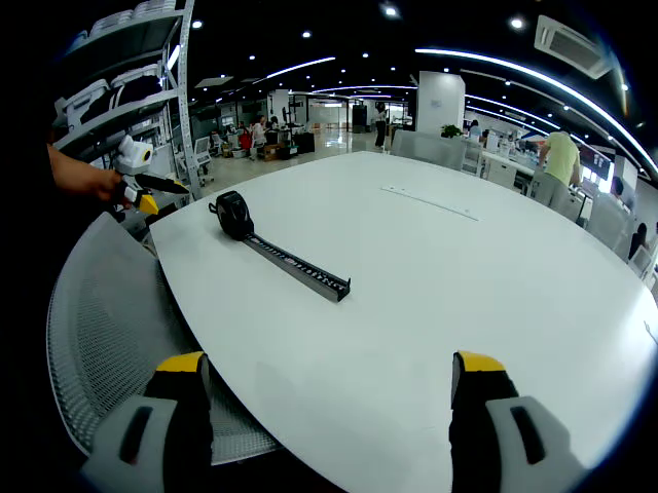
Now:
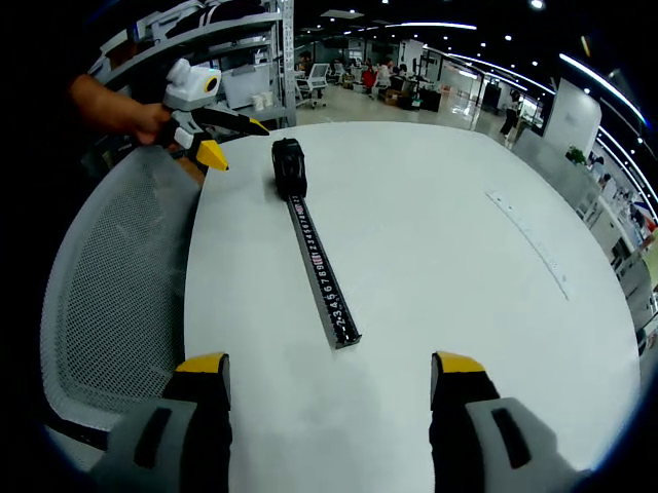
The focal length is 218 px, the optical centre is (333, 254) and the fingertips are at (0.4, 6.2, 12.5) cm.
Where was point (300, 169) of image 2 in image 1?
[246, 212]
